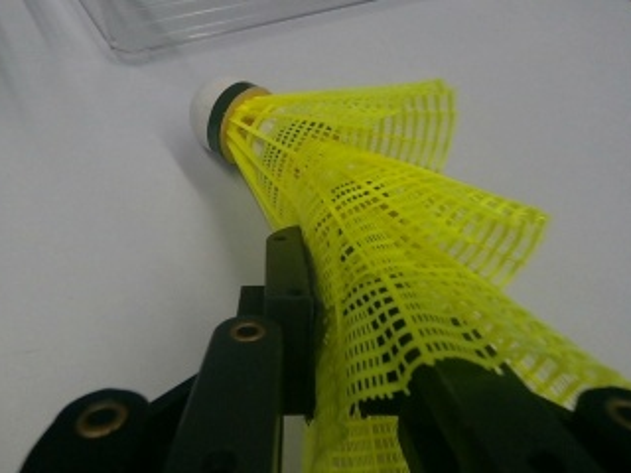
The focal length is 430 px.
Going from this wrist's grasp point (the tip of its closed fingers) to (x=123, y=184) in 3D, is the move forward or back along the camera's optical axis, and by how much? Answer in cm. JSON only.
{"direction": "forward", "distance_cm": 2.5}

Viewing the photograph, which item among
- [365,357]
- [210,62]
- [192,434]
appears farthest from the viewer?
[210,62]

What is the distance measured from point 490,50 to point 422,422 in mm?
221

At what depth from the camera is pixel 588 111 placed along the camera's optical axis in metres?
0.216

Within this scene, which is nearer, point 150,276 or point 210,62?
point 150,276

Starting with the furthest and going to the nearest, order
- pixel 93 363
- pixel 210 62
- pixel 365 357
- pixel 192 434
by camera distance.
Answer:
pixel 210 62 → pixel 93 363 → pixel 365 357 → pixel 192 434

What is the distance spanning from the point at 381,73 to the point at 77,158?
0.135 m

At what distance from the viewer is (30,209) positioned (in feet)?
0.412

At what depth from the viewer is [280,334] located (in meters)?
0.070

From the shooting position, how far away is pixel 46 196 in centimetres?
13.0

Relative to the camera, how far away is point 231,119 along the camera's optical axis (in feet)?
0.413

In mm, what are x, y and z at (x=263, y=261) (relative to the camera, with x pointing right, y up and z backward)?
(-16, -8, -133)

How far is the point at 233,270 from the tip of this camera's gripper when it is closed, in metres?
0.030

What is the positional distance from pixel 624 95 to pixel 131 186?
9.60 inches

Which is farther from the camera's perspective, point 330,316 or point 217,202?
point 217,202

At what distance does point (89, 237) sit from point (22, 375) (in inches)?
1.66

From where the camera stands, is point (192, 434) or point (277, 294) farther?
point (277, 294)

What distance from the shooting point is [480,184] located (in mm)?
172

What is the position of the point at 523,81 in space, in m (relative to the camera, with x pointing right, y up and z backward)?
(0.103, 0.077, -0.220)

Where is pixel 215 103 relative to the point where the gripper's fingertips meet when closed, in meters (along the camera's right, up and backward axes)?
(-0.031, 0.047, -0.016)

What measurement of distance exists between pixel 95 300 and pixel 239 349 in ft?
0.230

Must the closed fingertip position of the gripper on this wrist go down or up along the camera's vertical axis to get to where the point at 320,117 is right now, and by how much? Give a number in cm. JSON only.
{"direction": "up", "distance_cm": 3.9}

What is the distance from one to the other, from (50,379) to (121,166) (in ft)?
0.236

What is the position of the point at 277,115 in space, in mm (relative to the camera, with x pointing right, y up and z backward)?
(-11, 34, -120)

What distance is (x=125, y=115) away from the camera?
0.155 metres

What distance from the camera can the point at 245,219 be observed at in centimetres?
14.0

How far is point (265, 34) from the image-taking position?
20.1 centimetres
